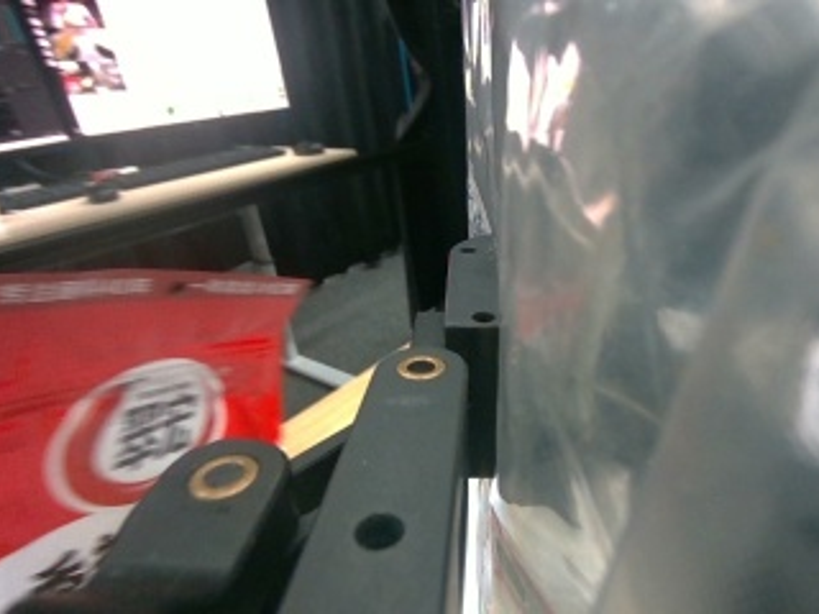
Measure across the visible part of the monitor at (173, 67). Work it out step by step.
Real size ≈ 60.5 cm
Opposite edges: (55, 67), (280, 67)
Size in pixels = 280 - 55 = 225 px
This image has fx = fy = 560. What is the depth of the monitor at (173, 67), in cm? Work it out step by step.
Depth = focal length * real size / size in pixels = 560 * 60.5 / 225 = 150.6 cm
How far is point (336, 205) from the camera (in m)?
2.389
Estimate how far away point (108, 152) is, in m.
1.395
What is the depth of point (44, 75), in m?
1.250
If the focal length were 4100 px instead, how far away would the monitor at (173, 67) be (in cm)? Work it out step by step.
Depth = focal length * real size / size in pixels = 4100 * 60.5 / 225 = 1102.4 cm
